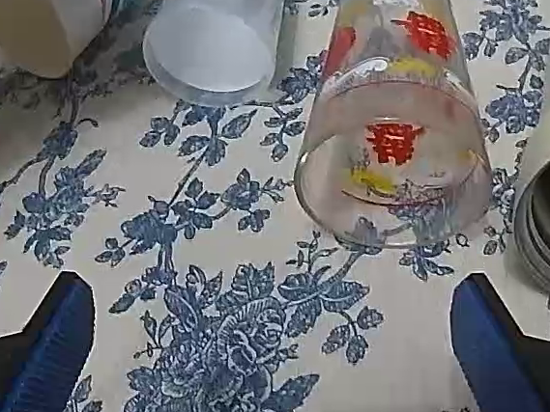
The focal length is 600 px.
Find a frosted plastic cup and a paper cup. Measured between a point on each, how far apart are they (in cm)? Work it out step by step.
Frosted plastic cup: at (214, 37), depth ≈ 26.5 cm
Paper cup: at (42, 6), depth ≈ 27.5 cm
Difference in the image plane ≈ 9.0 cm
Depth difference = 27.5 - 26.5 = 1.0 cm
Total distance = √(difference in the image plane² + depth difference²) = √(9.0² + 1.0²) = 9.1 cm
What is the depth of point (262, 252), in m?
0.223
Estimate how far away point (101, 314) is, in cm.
21.1
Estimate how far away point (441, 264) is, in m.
0.210
